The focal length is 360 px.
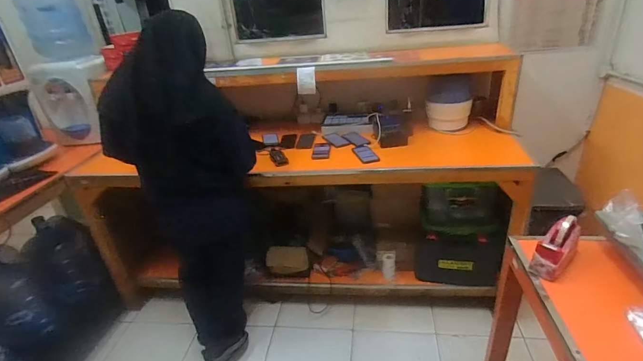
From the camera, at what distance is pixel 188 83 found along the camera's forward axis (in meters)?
1.478

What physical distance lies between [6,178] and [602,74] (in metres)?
2.934

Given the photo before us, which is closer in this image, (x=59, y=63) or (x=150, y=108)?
(x=150, y=108)

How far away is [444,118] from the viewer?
1746 millimetres

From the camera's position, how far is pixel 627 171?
1.579 meters

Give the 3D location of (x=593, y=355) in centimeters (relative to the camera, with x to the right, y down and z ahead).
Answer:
(61.7, 39.6, 81.0)

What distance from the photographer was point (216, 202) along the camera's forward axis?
1805mm

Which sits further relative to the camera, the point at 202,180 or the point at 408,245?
the point at 408,245

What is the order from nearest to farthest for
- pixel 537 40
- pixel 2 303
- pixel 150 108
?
pixel 150 108 < pixel 2 303 < pixel 537 40

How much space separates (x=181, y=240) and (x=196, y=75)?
799 mm

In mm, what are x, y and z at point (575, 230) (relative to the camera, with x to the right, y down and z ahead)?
(626, 122, 880)

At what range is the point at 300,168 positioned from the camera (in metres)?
1.595

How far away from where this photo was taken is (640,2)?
151.4 cm

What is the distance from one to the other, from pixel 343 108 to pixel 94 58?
1442 millimetres

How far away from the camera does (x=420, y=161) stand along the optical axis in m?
1.591

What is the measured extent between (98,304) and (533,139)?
2577 millimetres

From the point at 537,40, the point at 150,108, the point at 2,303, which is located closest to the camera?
the point at 150,108

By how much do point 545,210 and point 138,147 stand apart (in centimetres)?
168.5

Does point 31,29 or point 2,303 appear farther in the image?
point 31,29

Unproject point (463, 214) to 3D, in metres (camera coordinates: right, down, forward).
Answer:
(0.694, 0.169, 1.762)

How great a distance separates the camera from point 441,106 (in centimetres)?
172.7

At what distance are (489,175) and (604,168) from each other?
747mm

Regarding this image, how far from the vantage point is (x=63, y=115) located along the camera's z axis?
6.851 feet
